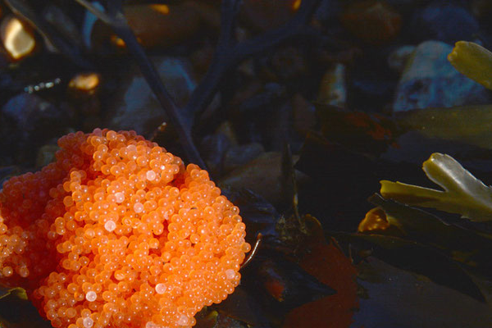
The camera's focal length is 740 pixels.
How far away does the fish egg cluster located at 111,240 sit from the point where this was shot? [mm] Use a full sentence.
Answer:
In camera coordinates, the fish egg cluster located at 111,240 has a depth of 173 mm.
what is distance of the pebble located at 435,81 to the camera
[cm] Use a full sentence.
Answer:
The z-distance from the camera to the pebble located at 435,81 is 25 cm.
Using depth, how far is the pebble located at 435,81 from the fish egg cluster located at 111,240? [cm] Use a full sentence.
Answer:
The straight-line distance between the pebble located at 435,81 and the fish egg cluster located at 111,240 is 14 cm.
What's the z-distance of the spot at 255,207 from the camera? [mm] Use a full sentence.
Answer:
In this image, the depth of the spot at 255,207 is roughly 197 mm.
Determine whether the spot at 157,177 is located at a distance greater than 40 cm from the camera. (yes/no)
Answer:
no
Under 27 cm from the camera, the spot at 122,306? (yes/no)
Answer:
yes
